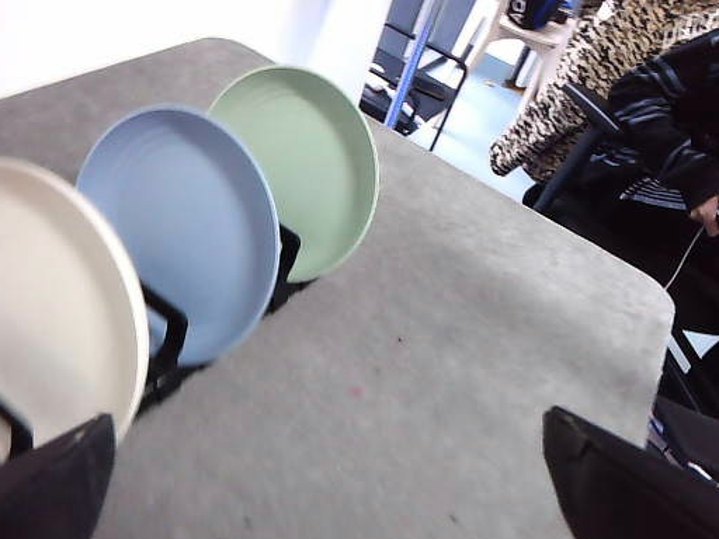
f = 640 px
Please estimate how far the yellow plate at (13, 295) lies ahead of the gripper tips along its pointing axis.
around 317 mm
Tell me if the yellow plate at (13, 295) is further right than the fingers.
no
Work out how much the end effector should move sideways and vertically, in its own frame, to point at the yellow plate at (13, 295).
227 mm left, 84 mm down
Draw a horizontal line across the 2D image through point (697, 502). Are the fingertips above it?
yes
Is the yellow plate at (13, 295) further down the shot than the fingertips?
no
